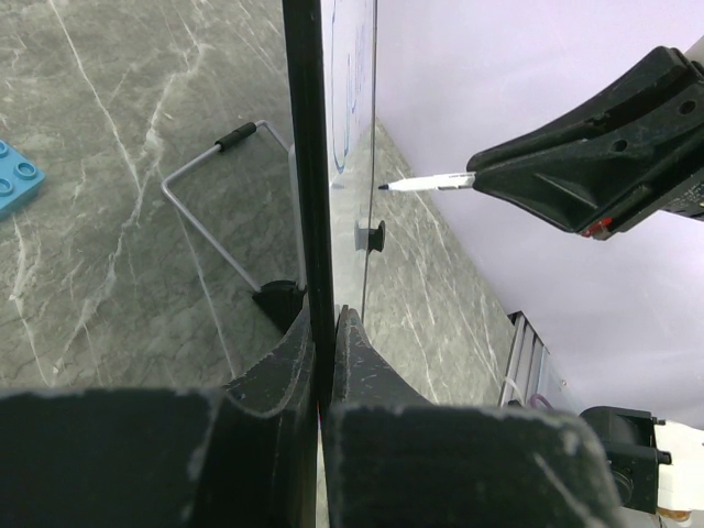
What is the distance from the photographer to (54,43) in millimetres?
290

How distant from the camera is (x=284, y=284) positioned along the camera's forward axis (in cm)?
34.0

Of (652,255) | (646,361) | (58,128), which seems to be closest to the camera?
(58,128)

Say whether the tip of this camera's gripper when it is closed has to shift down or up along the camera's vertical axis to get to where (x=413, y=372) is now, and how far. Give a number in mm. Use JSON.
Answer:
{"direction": "down", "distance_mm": 88}

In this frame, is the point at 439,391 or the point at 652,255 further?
the point at 652,255

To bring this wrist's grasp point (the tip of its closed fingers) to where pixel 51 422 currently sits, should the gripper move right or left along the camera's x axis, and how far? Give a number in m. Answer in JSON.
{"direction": "left", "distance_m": 0.018}

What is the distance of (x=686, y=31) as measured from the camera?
470 mm

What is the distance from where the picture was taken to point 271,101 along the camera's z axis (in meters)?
0.442

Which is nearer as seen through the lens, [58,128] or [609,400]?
[58,128]

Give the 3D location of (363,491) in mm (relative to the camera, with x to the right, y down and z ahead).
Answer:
(1, 16, 31)

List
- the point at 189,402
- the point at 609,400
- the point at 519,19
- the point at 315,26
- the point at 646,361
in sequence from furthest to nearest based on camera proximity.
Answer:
the point at 609,400 > the point at 646,361 > the point at 519,19 > the point at 315,26 > the point at 189,402

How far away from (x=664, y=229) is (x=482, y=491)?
66.6 cm

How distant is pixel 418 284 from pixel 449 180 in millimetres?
253

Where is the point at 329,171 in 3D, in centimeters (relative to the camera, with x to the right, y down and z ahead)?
(-0.4, -2.0, 9.1)

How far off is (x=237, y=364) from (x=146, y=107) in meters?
0.206

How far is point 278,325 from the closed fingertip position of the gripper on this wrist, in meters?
0.189

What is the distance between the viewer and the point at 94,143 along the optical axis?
11.07 inches

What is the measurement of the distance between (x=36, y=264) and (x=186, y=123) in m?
0.168

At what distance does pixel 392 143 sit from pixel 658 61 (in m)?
0.404

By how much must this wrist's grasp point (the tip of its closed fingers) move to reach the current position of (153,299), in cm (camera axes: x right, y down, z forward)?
(-11.8, 0.3, 11.9)

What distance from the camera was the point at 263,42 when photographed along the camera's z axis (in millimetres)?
478

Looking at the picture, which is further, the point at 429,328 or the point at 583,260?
the point at 583,260

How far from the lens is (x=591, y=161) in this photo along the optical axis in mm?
245

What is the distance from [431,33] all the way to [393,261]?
321 millimetres

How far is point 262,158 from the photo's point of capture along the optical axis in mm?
397

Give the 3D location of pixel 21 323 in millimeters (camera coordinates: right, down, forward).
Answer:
(-166, 29, 214)

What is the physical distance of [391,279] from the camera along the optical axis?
0.469 m
